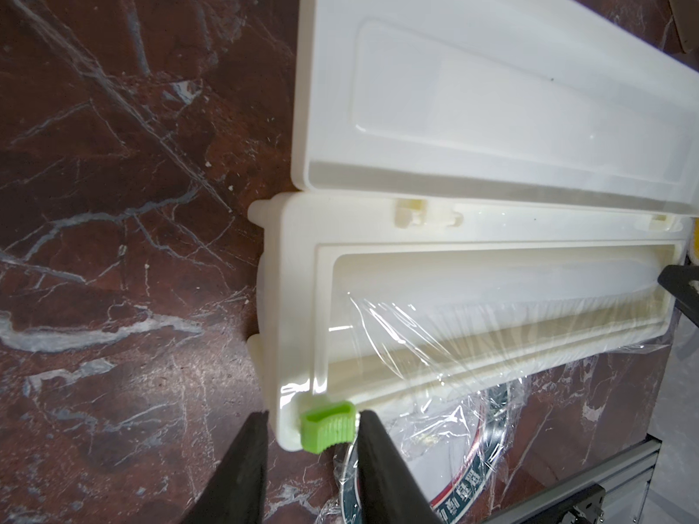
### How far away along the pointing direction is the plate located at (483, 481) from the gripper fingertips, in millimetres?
Approximately 104 millimetres.

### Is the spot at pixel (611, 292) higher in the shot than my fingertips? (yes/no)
Yes.

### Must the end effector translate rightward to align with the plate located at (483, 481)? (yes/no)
Yes.

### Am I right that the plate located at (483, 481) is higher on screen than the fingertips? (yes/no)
No.

